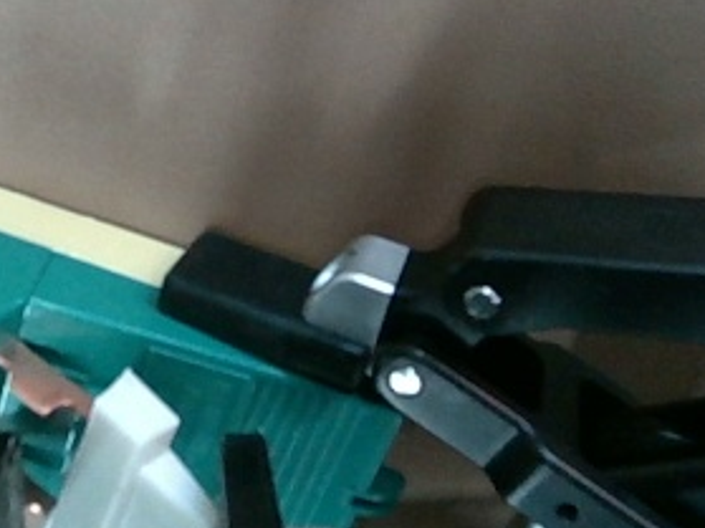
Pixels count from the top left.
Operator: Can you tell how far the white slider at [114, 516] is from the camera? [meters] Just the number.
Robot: 0.151
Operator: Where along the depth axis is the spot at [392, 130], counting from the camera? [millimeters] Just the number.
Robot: 173
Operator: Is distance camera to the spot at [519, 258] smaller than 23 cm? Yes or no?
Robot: Yes
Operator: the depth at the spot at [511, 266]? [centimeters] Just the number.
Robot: 14.9
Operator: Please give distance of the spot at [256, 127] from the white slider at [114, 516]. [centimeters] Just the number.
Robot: 6.9
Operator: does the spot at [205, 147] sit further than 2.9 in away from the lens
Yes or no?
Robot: Yes
